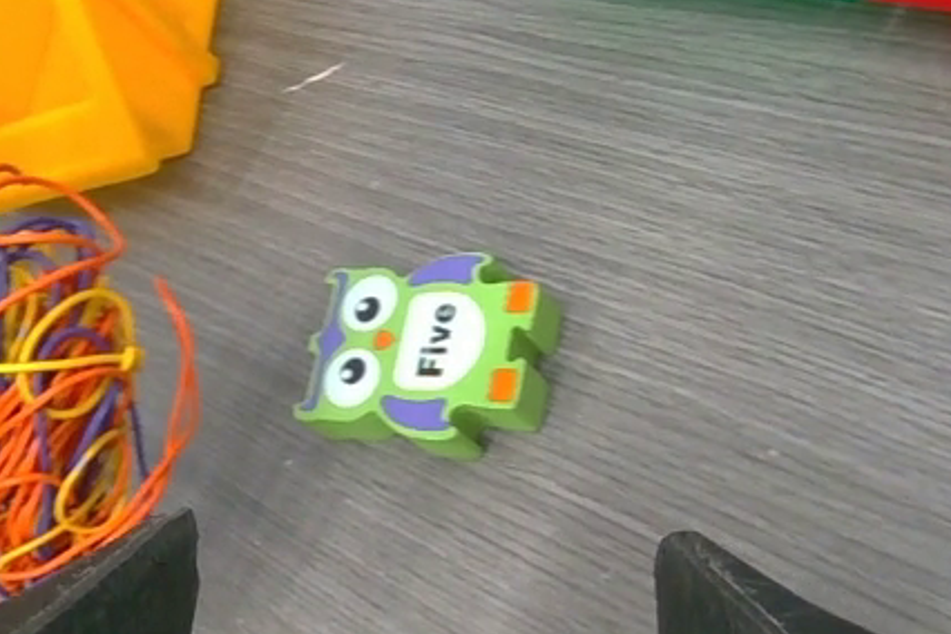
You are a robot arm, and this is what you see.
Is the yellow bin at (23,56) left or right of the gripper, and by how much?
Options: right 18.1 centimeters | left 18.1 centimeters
left 18.1 centimeters
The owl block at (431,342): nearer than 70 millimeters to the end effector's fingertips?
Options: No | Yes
No
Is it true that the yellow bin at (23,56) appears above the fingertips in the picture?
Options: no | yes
yes
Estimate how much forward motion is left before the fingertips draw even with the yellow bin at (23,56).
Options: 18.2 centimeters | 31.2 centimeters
31.2 centimeters
